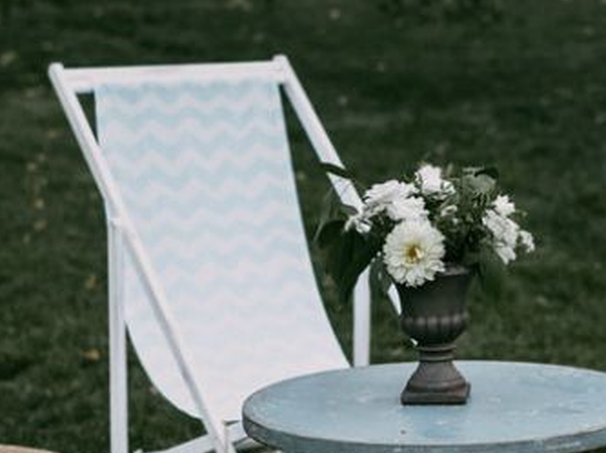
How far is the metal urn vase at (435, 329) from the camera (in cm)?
351.2
